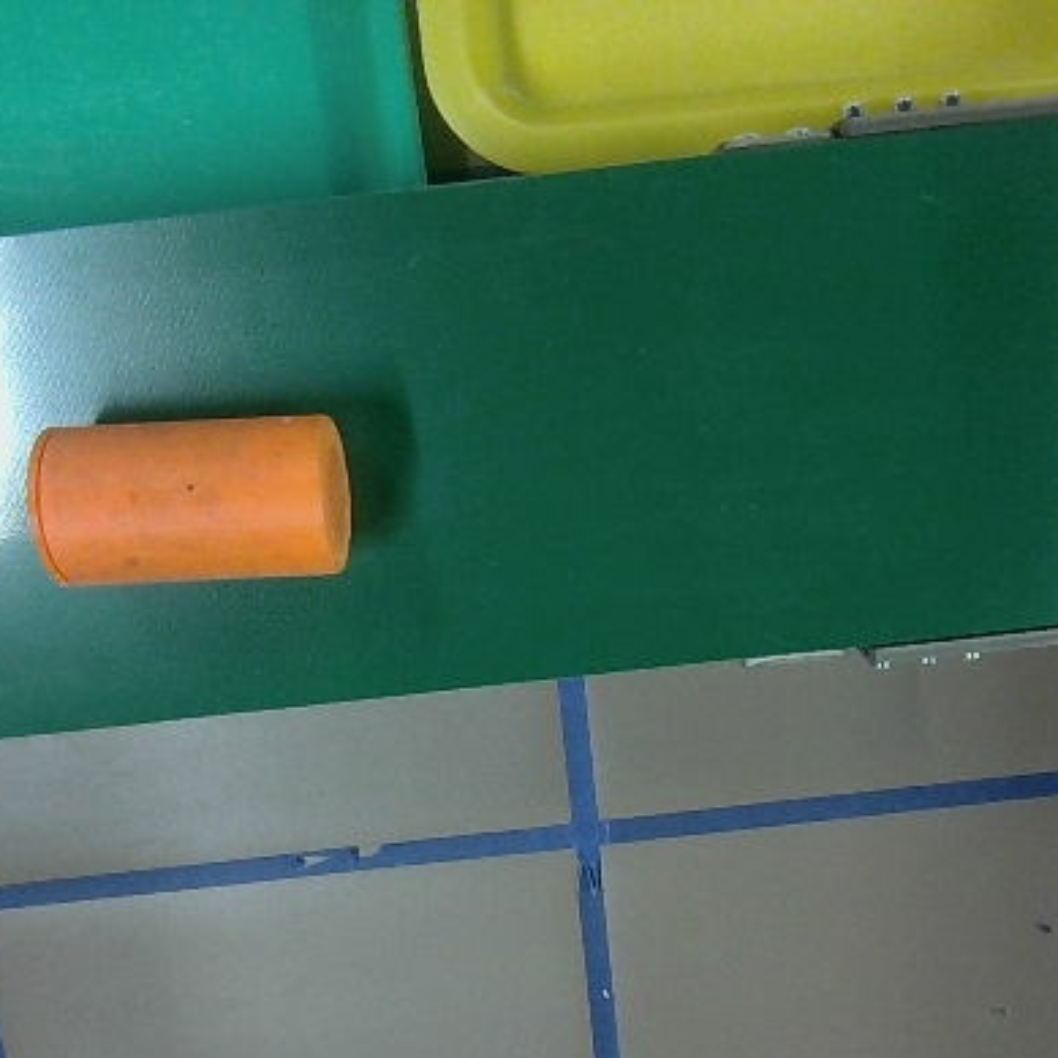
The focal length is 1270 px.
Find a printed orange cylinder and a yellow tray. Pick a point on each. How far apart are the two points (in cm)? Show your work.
Printed orange cylinder: pixel (237, 496), depth ≈ 34.5 cm
Yellow tray: pixel (548, 82), depth ≈ 41.8 cm
Gap in the image plane ≈ 16.8 cm
Depth gap = 41.8 - 34.5 = 7.3 cm
Distance = √(gap in the image plane² + depth gap²) = √(16.8² + 7.3²) = 18.3 cm
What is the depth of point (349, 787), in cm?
48.0
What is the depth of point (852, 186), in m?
0.363
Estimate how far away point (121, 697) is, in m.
0.393
